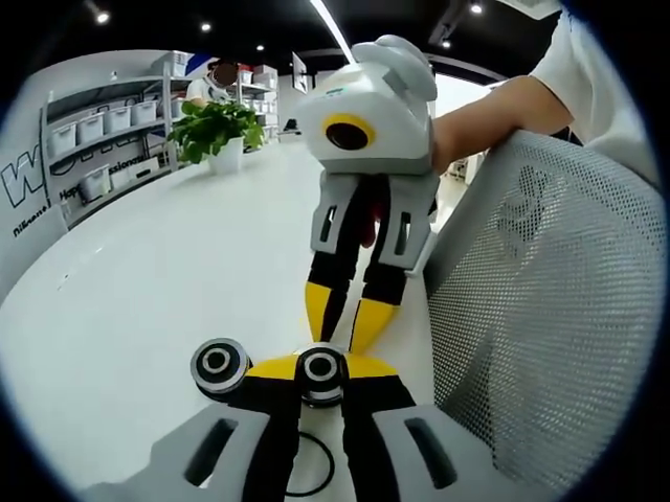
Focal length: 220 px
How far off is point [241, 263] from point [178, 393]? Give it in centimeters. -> 16.2 cm.
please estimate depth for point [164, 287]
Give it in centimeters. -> 19.9 cm.
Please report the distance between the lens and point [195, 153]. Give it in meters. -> 0.605 m.
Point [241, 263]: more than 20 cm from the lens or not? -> Yes.
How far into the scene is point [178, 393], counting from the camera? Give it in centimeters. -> 10.5 cm.
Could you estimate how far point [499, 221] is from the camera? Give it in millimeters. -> 153 mm.
